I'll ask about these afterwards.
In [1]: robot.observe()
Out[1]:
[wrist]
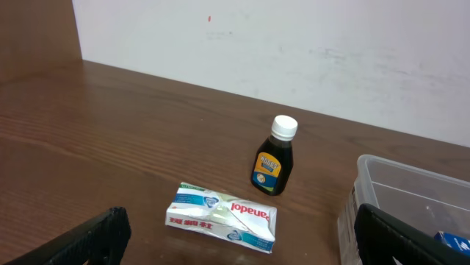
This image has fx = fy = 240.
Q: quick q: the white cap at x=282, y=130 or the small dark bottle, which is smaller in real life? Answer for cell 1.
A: white cap
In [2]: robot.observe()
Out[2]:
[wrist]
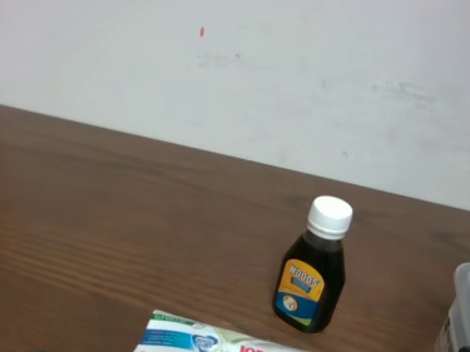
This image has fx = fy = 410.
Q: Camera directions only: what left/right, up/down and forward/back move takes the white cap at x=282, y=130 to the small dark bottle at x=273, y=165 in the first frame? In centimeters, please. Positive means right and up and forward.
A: -0.8, -4.7, 2.5
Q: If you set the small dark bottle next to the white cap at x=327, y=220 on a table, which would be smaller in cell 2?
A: white cap
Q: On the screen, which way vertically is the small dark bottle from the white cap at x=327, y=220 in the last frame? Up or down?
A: down
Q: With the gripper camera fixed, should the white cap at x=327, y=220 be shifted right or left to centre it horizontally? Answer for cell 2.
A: left
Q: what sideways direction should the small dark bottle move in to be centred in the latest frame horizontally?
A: left
